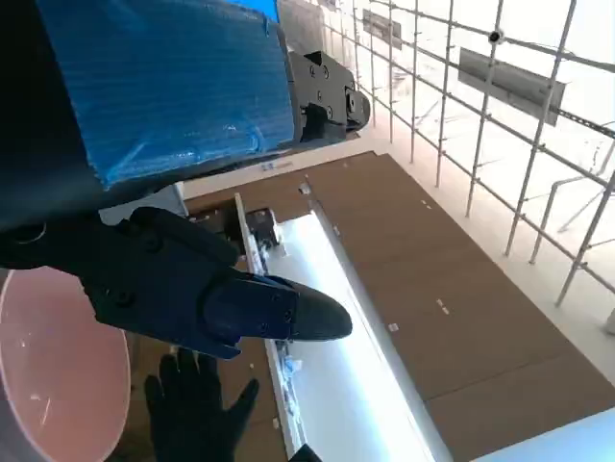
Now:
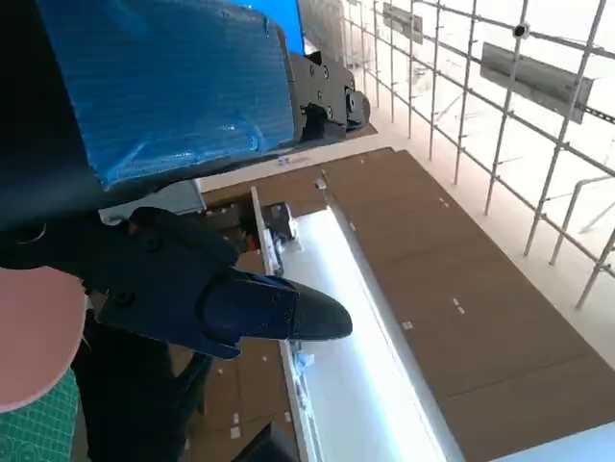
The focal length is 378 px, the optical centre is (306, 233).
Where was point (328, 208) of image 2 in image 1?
[312, 213]
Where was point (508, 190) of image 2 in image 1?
[488, 191]
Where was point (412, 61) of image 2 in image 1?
[392, 66]
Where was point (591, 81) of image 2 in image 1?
[563, 85]
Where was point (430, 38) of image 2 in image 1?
[408, 43]
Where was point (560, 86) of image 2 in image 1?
[535, 90]
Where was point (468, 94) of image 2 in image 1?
[447, 98]
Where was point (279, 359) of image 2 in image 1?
[266, 366]
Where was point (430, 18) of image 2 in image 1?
[409, 24]
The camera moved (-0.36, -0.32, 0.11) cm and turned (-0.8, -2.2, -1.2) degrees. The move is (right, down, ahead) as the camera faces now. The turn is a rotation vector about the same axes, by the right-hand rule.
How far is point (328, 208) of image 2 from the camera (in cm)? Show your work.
In image 1: (312, 213)
Lens distortion: small
With the camera's turn undone = (312, 213) rotated by (0.8, 2.2, 1.2) degrees = (327, 208)
Disparity in x = 327 - 328 = -1 px, too small to triangulate
Depth ~ 316.1 cm
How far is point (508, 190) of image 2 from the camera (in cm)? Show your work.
In image 1: (488, 191)
Lens distortion: small
With the camera's turn undone = (488, 191) rotated by (0.8, 2.2, 1.2) degrees = (507, 189)
Disparity in x = 507 - 508 = -1 px, too small to triangulate
Depth ~ 295.3 cm
